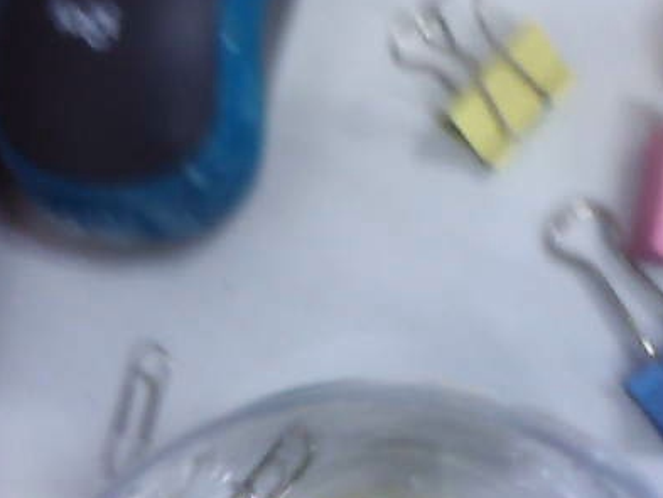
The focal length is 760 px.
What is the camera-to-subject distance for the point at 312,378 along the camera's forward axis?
0.156m

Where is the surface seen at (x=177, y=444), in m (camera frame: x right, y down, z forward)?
(-0.031, 0.040, 0.157)

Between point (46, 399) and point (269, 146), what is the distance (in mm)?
70

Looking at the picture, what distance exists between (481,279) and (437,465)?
0.124 feet

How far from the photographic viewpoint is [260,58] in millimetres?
146

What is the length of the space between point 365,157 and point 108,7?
5.7 centimetres

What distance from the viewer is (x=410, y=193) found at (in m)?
0.159

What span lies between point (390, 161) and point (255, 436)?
0.063m

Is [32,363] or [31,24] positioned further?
[32,363]

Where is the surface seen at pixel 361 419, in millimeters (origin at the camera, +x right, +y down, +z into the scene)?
(6, 34, 152)

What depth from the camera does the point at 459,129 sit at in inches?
5.98

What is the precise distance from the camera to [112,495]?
0.158 metres

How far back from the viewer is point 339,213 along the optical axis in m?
0.161

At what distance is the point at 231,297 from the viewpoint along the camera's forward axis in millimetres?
161

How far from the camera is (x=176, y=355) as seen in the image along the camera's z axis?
0.161 metres

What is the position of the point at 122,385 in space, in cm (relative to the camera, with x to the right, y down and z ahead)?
(-4.3, 2.8, 16.2)

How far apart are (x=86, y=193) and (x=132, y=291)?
2.9cm

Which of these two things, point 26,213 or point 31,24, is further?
point 26,213

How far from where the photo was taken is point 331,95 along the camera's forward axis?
6.52 inches
